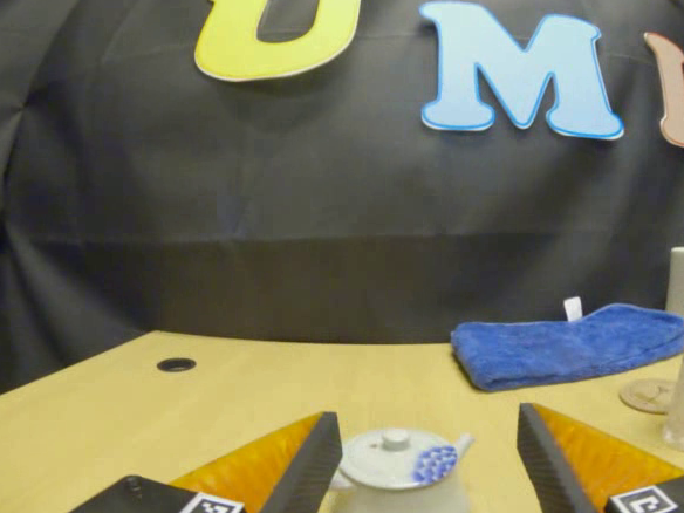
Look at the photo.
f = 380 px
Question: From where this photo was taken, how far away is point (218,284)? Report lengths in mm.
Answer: 629

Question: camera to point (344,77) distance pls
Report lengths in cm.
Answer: 58.2

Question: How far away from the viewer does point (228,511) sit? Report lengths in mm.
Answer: 69

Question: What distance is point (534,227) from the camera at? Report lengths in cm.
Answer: 56.7

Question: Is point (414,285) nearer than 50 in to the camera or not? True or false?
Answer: True

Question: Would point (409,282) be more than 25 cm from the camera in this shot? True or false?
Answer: True

